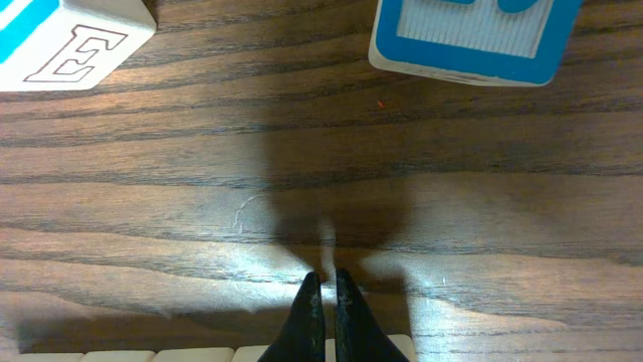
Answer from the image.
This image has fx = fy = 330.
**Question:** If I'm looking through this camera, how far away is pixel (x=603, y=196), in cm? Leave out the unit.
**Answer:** 8.6

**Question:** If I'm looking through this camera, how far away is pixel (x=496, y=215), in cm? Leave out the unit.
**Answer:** 9.1

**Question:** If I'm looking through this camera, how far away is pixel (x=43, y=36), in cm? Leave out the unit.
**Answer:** 6.3

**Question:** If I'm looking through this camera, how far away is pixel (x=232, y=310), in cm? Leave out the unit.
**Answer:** 11.0

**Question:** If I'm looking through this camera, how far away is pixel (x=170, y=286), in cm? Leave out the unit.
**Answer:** 11.0

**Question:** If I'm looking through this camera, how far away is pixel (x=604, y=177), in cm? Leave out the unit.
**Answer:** 8.5

